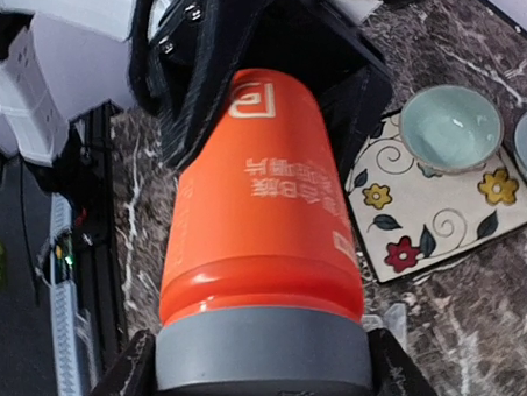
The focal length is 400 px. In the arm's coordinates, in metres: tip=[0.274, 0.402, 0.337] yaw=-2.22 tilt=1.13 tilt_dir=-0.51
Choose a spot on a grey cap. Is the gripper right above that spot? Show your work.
Grey cap: at (262, 363)
Where the gripper would land: (261, 351)
Gap right in the image ≈ 0.008 m
Gap up in the image ≈ -0.007 m
Image right, in the arm's axes = (cos(yaw), sin(yaw)) = (cos(-2.22), sin(-2.22)) = (-0.605, -0.797)
Image up, in the arm's axes = (-sin(yaw), cos(yaw)) = (0.797, -0.605)
Move = gap right * image right + gap up * image up = 0.008 * (-0.605, -0.797) + (-0.007) * (0.797, -0.605) = (-0.010, -0.002) m
Target = tip + move = (0.274, 0.402) + (-0.010, -0.002) = (0.264, 0.400) m
Length of the move = sqrt((-0.010)^2 + (-0.002)^2) = 0.010 m
Lined up (within 0.02 m)? 0.010 < 0.02, so yes
